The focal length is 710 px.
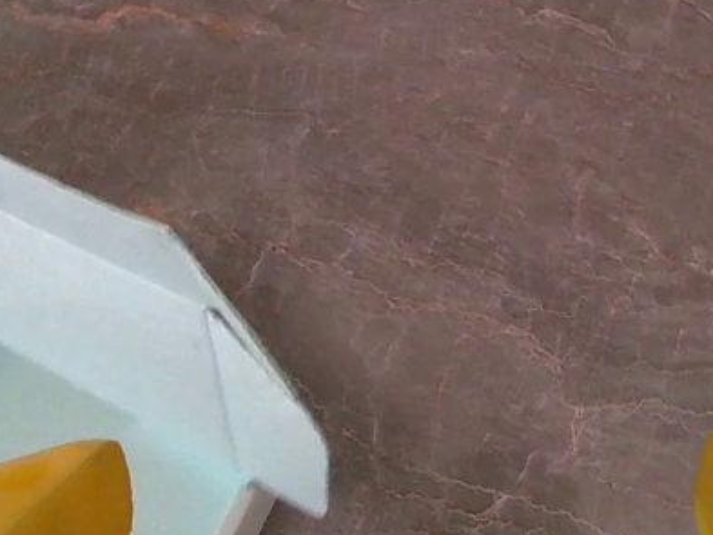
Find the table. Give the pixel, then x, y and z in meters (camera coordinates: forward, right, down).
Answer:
(545, 44), at (0.317, 0.088, -0.104)

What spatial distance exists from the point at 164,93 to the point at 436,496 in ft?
0.73

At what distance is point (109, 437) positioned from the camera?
301mm

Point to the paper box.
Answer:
(37,263)

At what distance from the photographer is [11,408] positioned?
1.019 ft

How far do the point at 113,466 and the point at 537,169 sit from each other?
24.4 centimetres

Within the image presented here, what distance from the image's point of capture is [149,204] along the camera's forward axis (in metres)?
0.33

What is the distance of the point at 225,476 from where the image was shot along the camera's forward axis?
28.9 cm

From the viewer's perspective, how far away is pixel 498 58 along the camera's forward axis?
1.048 ft

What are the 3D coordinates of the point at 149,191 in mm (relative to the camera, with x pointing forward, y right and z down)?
(331, -95, -36)

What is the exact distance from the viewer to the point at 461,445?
0.28m

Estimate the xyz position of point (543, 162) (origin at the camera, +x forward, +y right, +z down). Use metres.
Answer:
(0.303, 0.082, -0.046)

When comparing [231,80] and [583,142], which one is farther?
[231,80]

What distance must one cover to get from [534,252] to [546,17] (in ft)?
0.38

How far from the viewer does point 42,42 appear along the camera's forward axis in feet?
1.20

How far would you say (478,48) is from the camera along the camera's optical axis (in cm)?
32.3

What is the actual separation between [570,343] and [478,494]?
6.8 centimetres

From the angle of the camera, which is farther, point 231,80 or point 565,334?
point 231,80
